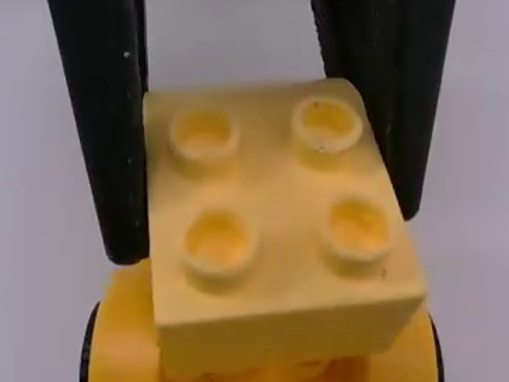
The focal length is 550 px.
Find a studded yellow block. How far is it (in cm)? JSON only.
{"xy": [283, 258], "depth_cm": 6.7}
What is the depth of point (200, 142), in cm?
7.5
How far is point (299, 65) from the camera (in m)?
0.181
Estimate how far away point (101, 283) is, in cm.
13.1
